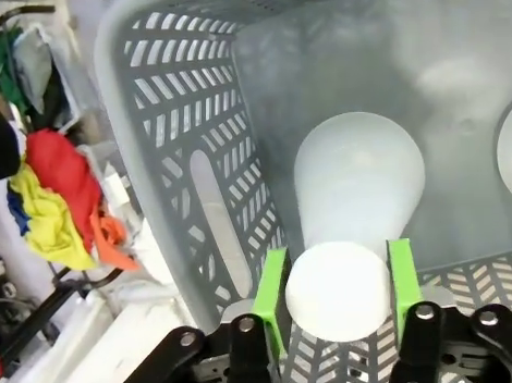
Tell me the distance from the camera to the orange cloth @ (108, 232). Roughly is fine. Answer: Along the camera's viewing axis, the orange cloth @ (108, 232) is 116 cm out.
